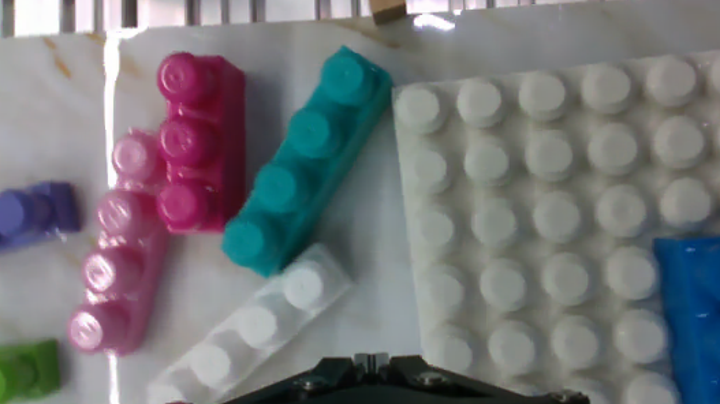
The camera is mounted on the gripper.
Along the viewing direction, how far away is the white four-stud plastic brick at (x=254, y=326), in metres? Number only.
0.332
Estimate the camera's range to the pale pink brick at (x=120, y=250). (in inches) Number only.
13.6
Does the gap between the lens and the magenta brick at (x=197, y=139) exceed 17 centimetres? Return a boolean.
true
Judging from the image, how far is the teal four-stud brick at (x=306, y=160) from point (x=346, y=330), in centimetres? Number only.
10.8
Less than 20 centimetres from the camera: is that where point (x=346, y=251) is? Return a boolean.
false
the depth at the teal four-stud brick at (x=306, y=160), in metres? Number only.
0.320
